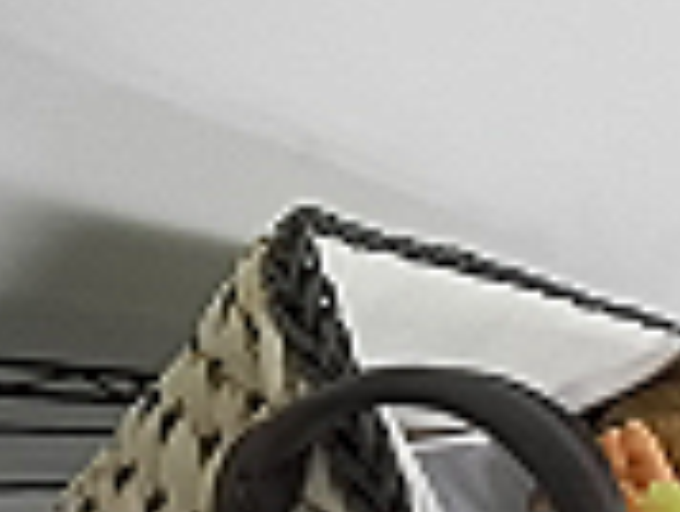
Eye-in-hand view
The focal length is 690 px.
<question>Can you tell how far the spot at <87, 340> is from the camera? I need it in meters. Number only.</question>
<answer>0.45</answer>
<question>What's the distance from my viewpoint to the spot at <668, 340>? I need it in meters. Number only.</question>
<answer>0.43</answer>
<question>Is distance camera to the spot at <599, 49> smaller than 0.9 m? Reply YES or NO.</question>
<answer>YES</answer>
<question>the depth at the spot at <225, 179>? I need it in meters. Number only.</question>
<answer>0.40</answer>
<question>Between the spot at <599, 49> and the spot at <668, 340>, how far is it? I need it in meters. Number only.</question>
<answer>0.20</answer>
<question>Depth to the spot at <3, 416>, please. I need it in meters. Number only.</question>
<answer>0.46</answer>
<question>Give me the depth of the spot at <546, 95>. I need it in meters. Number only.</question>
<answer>0.44</answer>
